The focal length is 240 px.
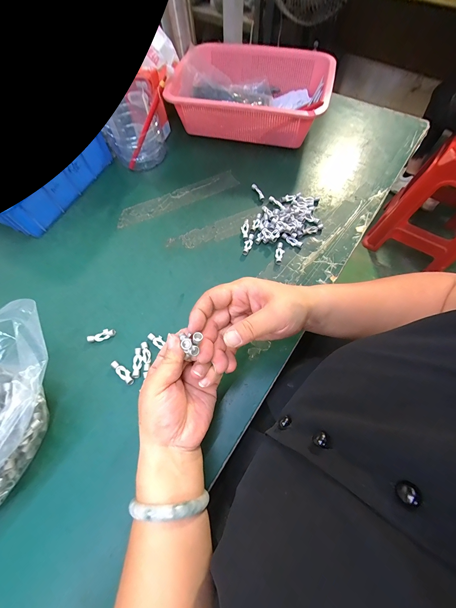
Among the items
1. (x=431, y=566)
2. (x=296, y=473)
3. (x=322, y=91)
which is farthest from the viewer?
(x=322, y=91)

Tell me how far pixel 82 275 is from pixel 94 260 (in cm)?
3.0

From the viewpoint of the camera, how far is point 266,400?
307mm

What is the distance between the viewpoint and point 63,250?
1.302ft

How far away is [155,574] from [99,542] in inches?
4.43

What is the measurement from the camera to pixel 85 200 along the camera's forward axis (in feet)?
1.466

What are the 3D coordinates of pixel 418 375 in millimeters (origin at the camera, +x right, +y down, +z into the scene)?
(126, 48, 160)

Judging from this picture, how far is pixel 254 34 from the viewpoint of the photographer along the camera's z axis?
124.9cm

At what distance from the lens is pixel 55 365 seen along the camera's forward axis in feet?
1.043

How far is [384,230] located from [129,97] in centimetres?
118.1

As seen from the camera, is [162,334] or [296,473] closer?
[296,473]

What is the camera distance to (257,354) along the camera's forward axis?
0.317 meters

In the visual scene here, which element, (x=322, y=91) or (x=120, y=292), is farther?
(x=322, y=91)

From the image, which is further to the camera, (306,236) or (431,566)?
(306,236)

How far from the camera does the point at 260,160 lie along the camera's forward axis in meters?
0.464

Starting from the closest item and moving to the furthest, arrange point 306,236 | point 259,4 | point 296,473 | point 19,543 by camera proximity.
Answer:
point 296,473 → point 19,543 → point 306,236 → point 259,4

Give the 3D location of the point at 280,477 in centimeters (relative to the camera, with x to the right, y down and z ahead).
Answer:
(3.6, 12.0, 16.7)

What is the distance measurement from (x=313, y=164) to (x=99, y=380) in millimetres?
519

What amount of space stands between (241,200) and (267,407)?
1.124 ft

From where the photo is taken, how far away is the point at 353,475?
13.6 centimetres

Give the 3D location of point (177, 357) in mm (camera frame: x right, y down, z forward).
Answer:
(-48, 50, 228)

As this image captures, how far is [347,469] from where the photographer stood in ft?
0.459

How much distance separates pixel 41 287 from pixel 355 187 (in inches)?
21.66
